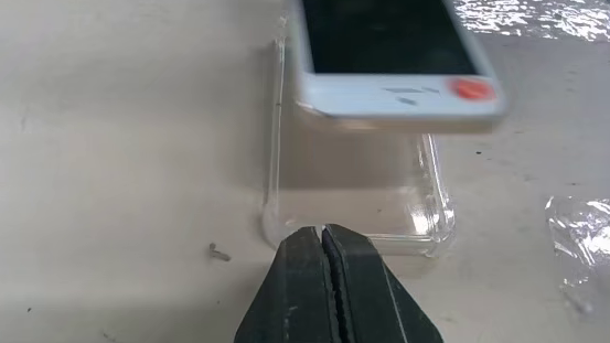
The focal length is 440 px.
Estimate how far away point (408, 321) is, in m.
0.066
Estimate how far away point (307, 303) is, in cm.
6.7
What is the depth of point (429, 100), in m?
0.126
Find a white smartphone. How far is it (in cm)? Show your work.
Position in the image: (382, 77)
Opposite edges: (290, 44), (478, 44)
Size in pixels = 478 - 290 = 188 px
True size ~ 6.1 cm
Depth = focal length * true size / size in pixels = 440 * 6.1 / 188 = 14.3 cm
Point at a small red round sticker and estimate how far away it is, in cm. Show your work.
Position in the image: (470, 88)
Opposite edges: (451, 89), (493, 89)
Size in pixels = 493 - 451 = 42 px
True size ~ 1.3 cm
Depth = focal length * true size / size in pixels = 440 * 1.3 / 42 = 13.6 cm
